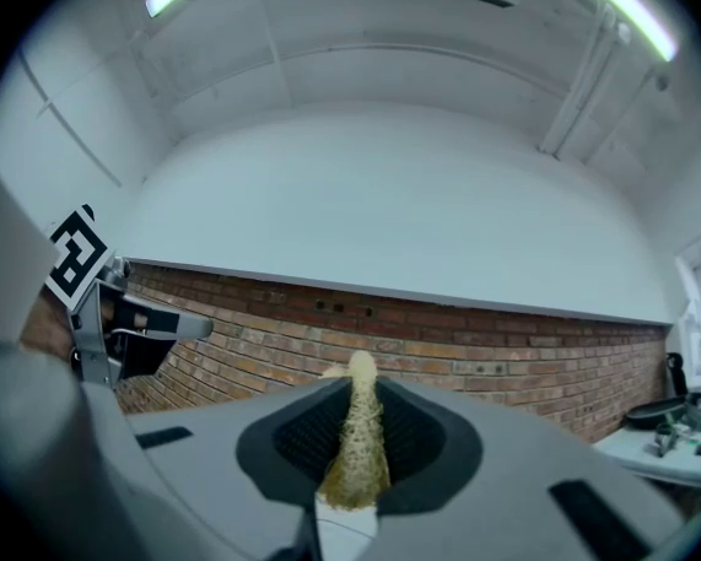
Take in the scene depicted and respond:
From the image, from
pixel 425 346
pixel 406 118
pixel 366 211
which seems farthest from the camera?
pixel 406 118

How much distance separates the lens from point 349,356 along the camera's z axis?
64.2cm

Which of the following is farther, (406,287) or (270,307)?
(270,307)

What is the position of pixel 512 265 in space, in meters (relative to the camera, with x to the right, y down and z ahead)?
(0.616, -0.060, 0.563)

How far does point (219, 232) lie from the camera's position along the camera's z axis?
77.5cm

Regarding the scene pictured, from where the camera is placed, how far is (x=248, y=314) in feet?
2.445

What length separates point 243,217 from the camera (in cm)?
78.8

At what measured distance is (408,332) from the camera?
2.142ft

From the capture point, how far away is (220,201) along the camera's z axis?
872 millimetres

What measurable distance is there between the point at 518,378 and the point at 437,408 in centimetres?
84.5

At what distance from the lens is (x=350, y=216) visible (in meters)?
0.715

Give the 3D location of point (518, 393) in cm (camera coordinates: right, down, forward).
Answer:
(65.5, 44.7, 49.4)

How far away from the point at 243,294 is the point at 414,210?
0.821 m

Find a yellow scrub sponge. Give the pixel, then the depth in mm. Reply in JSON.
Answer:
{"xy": [360, 440], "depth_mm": 83}

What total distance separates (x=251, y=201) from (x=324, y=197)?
0.380 m

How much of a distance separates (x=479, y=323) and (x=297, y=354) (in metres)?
0.718

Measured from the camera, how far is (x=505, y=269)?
0.562 m

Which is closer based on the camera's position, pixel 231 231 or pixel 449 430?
pixel 449 430
